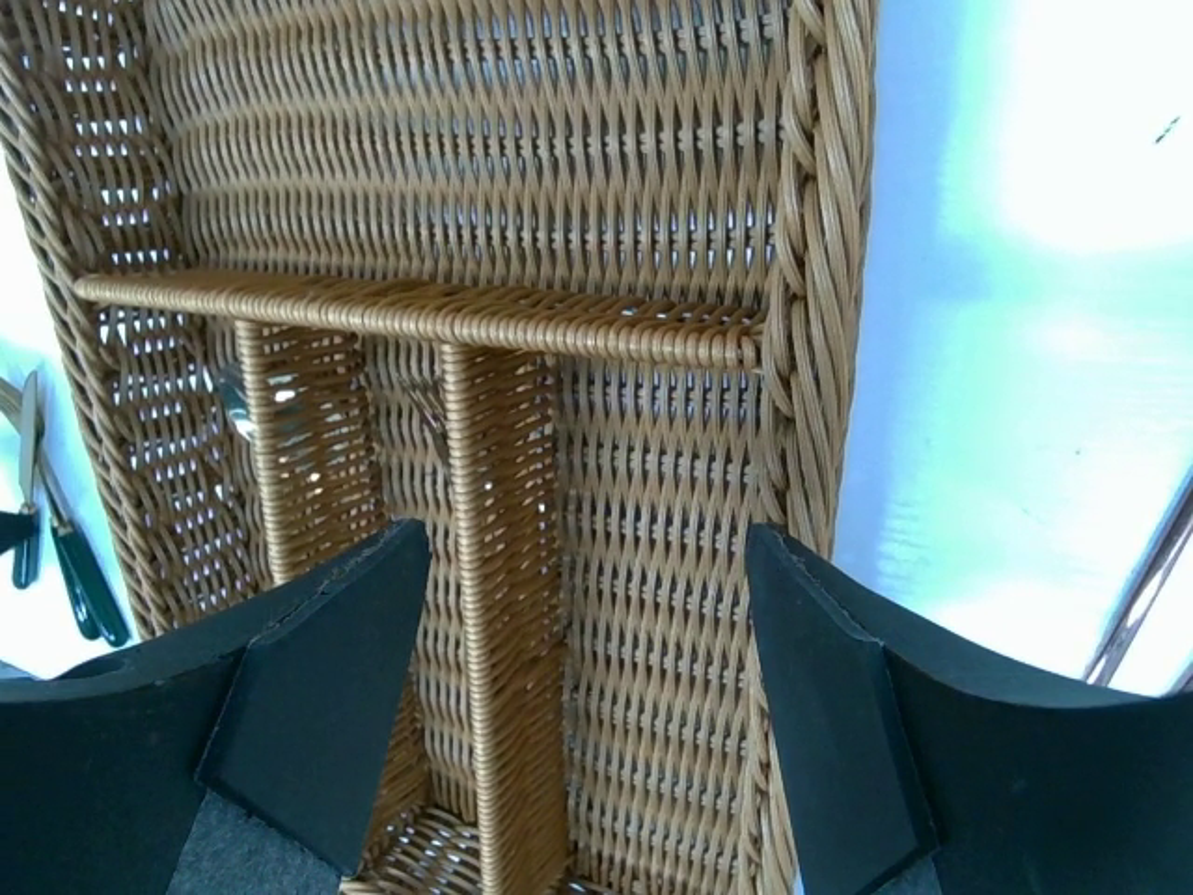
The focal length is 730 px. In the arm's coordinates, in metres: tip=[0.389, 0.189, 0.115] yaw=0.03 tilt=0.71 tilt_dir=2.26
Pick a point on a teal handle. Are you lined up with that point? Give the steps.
Teal handle: pixel (81, 567)
Spot straight below the gripper: (731, 420)
Error right in the image: about -0.413 m
Error up in the image: about -0.155 m
Image right, in the arm's axes = (cos(yaw), sin(yaw)) = (cos(0.03), sin(0.03)) = (1.000, 0.030)
Image up, in the arm's axes = (-sin(yaw), cos(yaw)) = (-0.030, 1.000)
Move = error right * image right + error up * image up = -0.413 * (1.000, 0.030) + (-0.155) * (-0.030, 1.000) = (-0.408, -0.167) m
Goal = tip + move = (0.389, 0.189) + (-0.408, -0.167) = (-0.019, 0.022) m
Length of the move = sqrt((-0.408)^2 + (-0.167)^2) = 0.441 m
Lined up (within 0.02 m)? 0.441 >= 0.02, so no
